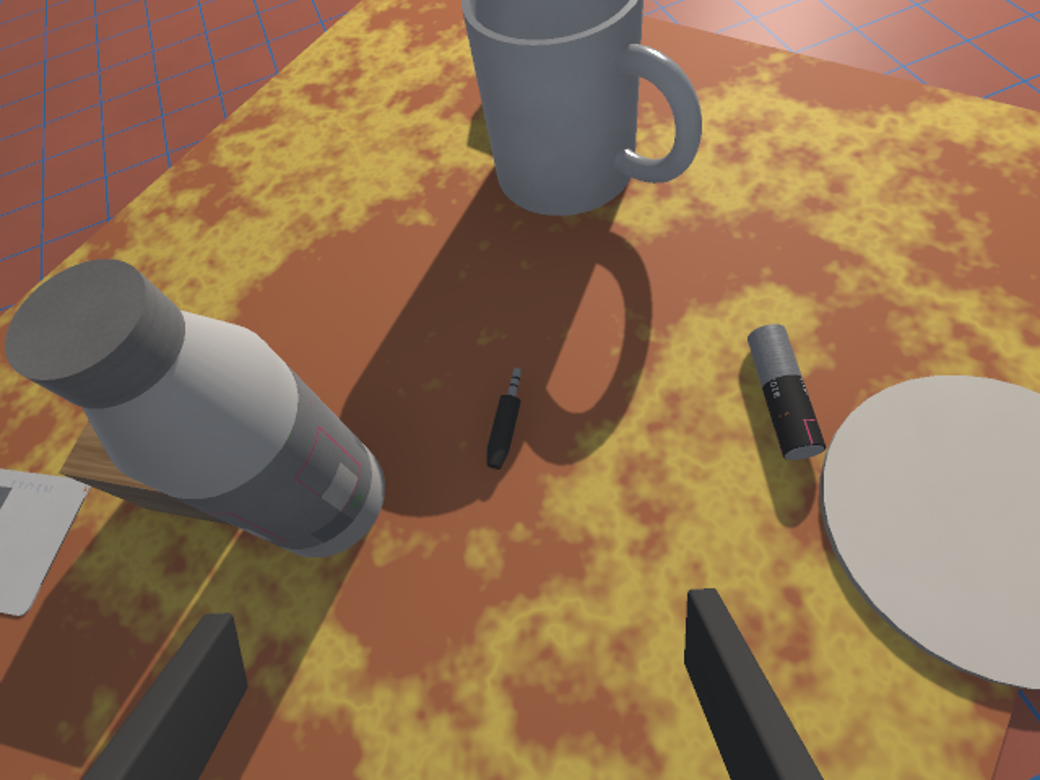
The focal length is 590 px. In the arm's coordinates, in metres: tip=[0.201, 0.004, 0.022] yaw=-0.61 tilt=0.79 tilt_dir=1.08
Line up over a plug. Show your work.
Plug: at (504, 424)
Spot straight below the gripper: (531, 665)
Error right in the image ≈ -0.004 m
Error up in the image ≈ 0.083 m
Image right, in the arm's axes = (cos(yaw), sin(yaw)) = (cos(-0.61), sin(-0.61)) = (0.820, -0.573)
Image up, in the arm's axes = (-sin(yaw), cos(yaw)) = (0.573, 0.820)
Move = error right · image right + error up · image up = -0.004 · (0.820, -0.573) + 0.083 · (0.573, 0.820) = (0.044, 0.070) m
New position = tip + move = (0.201, 0.004) + (0.044, 0.070) = (0.245, 0.074) m
Length of the move = √(0.044² + 0.070²) = 0.083 m
Lined up before the move (within 0.02 m)? 0.083 ≥ 0.02, so no
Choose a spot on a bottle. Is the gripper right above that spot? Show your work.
Bottle: at (197, 408)
Spot straight below the gripper: (531, 665)
Error right in the image ≈ -0.062 m
Error up in the image ≈ 0.053 m
Image right, in the arm's axes = (cos(yaw), sin(yaw)) = (cos(-0.61), sin(-0.61)) = (0.820, -0.573)
Image up, in the arm's axes = (-sin(yaw), cos(yaw)) = (0.573, 0.820)
Move = error right · image right + error up · image up = -0.062 · (0.820, -0.573) + 0.053 · (0.573, 0.820) = (-0.020, 0.079) m
New position = tip + move = (0.201, 0.004) + (-0.020, 0.079) = (0.181, 0.083) m
Length of the move = √((-0.020)² + 0.079²) = 0.081 m
Lined up (within 0.02 m)? 0.081 ≥ 0.02, so no
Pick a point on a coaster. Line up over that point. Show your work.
Coaster: at (944, 519)
Spot straight below the gripper: (531, 665)
Error right in the image ≈ 0.140 m
Error up in the image ≈ 0.036 m
Image right, in the arm's axes = (cos(yaw), sin(yaw)) = (cos(-0.61), sin(-0.61)) = (0.820, -0.573)
Image up, in the arm's axes = (-sin(yaw), cos(yaw)) = (0.573, 0.820)
Move = error right · image right + error up · image up = 0.140 · (0.820, -0.573) + 0.036 · (0.573, 0.820) = (0.135, -0.051) m
New position = tip + move = (0.201, 0.004) + (0.135, -0.051) = (0.336, -0.047) m
Length of the move = √(0.135² + (-0.051)²) = 0.144 m
Lined up before the move (within 0.02 m)? 0.144 ≥ 0.02, so no
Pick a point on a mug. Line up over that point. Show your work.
Mug: at (572, 99)
Spot straight below the gripper: (531, 665)
Error right in the image ≈ 0.035 m
Error up in the image ≈ 0.193 m
Image right, in the arm's axes = (cos(yaw), sin(yaw)) = (cos(-0.61), sin(-0.61)) = (0.820, -0.573)
Image up, in the arm's axes = (-sin(yaw), cos(yaw)) = (0.573, 0.820)
Move = error right · image right + error up · image up = 0.035 · (0.820, -0.573) + 0.193 · (0.573, 0.820) = (0.139, 0.138) m
New position = tip + move = (0.201, 0.004) + (0.139, 0.138) = (0.340, 0.142) m
Length of the move = √(0.139² + 0.138²) = 0.196 m
Lined up before the move (within 0.02 m)? 0.196 ≥ 0.02, so no
